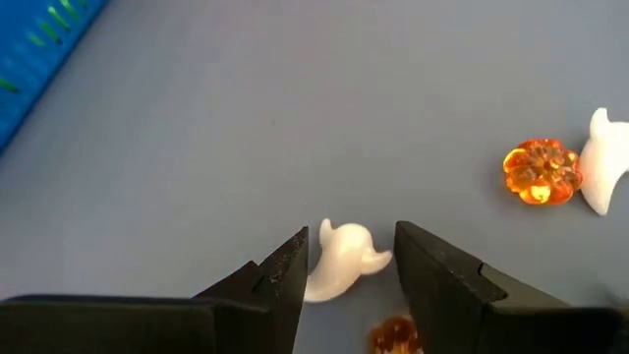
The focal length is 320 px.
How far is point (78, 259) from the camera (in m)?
0.114
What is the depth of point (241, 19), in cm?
14.8
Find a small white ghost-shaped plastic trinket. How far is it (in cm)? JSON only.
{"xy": [605, 150], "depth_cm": 10.6}
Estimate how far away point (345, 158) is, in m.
0.122
